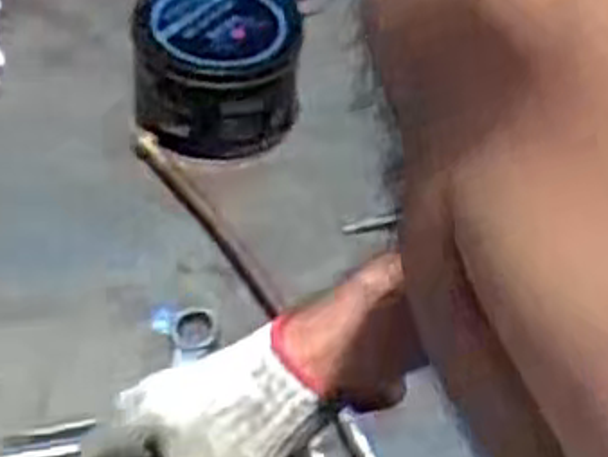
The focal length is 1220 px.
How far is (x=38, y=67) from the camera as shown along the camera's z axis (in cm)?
106.0

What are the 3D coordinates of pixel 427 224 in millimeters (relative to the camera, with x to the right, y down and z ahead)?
(34, -1, 339)

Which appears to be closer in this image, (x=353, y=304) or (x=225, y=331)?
(x=353, y=304)

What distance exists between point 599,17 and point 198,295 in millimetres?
604

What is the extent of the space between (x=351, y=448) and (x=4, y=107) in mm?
453

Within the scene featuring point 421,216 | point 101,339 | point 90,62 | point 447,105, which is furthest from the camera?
point 90,62

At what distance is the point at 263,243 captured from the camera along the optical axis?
2.948ft

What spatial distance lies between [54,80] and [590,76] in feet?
2.753

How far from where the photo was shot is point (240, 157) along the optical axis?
988 mm

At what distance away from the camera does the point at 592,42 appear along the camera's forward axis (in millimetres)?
271

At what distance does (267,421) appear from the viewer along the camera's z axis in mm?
525

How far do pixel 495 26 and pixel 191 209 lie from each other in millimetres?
664

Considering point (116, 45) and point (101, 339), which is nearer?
point (101, 339)

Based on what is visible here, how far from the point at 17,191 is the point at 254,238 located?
20.6cm

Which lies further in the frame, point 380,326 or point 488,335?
point 380,326

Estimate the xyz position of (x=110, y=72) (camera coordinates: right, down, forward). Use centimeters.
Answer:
(-17.3, -13.9, 109.2)

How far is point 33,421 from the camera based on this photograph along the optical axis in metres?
0.775

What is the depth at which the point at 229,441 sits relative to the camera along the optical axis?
525mm

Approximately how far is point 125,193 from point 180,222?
0.062 meters

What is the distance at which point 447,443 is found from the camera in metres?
0.767

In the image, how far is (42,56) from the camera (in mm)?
1077

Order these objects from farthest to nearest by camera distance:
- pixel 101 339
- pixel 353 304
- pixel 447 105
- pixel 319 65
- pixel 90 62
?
pixel 90 62 → pixel 319 65 → pixel 101 339 → pixel 353 304 → pixel 447 105

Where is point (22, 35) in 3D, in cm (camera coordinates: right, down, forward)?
(-24.6, -16.9, 107.1)
